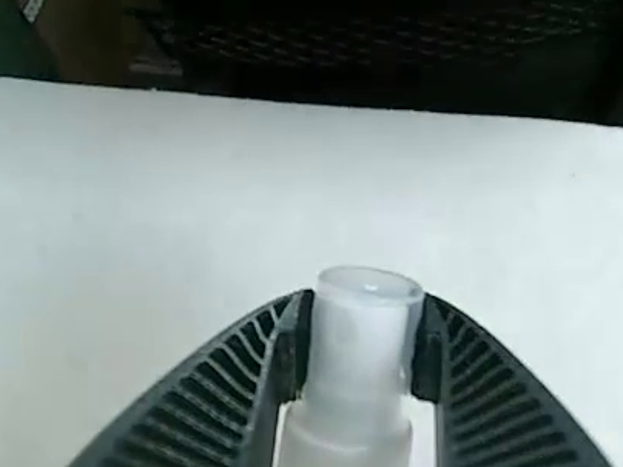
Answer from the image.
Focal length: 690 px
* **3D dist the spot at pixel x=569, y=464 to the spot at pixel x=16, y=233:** 12.6 inches.
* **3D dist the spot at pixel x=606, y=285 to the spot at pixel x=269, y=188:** 6.6 inches.
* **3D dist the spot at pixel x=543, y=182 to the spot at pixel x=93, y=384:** 8.9 inches.
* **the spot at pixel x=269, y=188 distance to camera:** 13.7 inches.
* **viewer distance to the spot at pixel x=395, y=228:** 13.0 inches.
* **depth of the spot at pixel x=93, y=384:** 12.3 inches.
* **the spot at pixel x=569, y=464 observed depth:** 3.5 inches.
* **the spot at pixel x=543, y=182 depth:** 13.1 inches.
